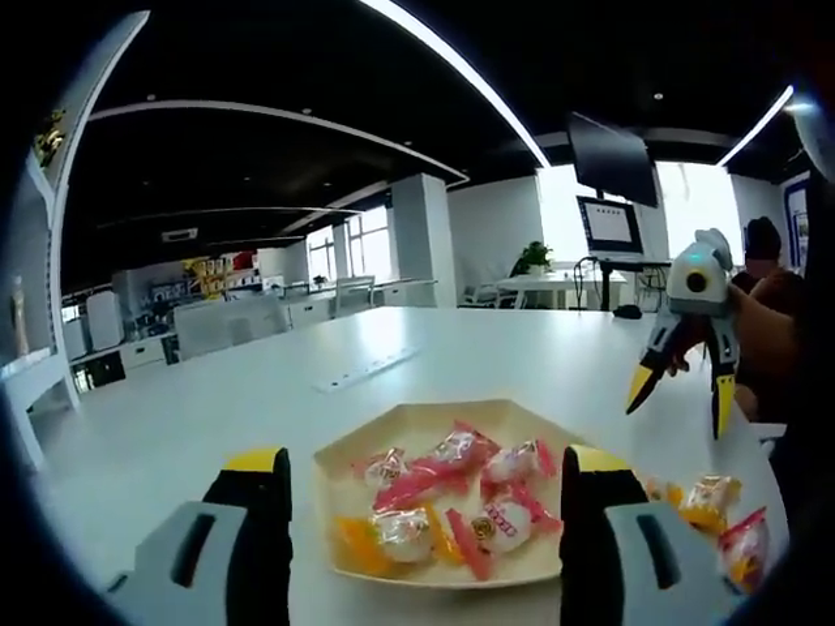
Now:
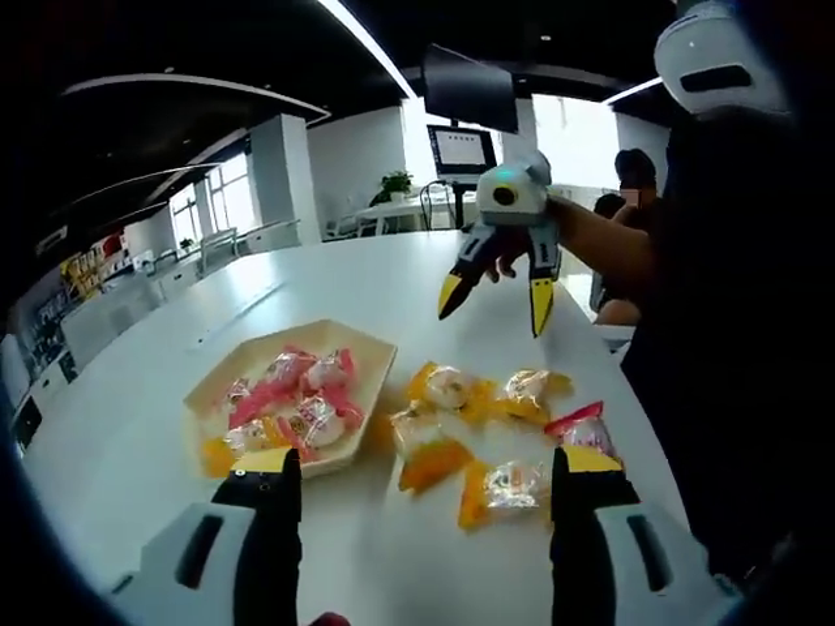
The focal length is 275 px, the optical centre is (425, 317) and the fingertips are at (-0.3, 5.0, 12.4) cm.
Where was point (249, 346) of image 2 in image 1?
[406, 410]
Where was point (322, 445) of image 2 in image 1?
[503, 552]
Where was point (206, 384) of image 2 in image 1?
[347, 443]
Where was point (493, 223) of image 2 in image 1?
[680, 311]
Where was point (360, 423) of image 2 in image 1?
[552, 531]
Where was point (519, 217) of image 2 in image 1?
[705, 305]
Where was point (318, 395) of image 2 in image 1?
[509, 493]
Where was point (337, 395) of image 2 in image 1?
[526, 495]
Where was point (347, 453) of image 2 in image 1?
[550, 573]
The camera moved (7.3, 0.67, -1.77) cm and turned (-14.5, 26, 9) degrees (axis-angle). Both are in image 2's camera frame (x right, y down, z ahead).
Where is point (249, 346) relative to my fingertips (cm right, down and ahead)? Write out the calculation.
In image 1: (406, 410)
Lens distortion: too large to triangulate
Estimated depth ≈ 26.7 cm
Right of the camera ≈ -20.1 cm
Down from the camera ≈ 3.2 cm
Offset = (right, down, depth) − fingertips = (-20.1, 3.2, 26.7) − (-0.3, 5.0, 12.4) = (-19.8, -1.8, 14.3) cm
Between the fingers? no
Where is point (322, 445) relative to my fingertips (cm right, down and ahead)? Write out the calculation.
In image 1: (503, 552)
Lens distortion: too large to triangulate
Estimated depth ≈ 16.2 cm
Right of the camera ≈ -6.9 cm
Down from the camera ≈ 8.6 cm
Offset = (right, down, depth) − fingertips = (-6.9, 8.6, 16.2) − (-0.3, 5.0, 12.4) = (-6.6, 3.6, 3.8) cm
Between the fingers? no
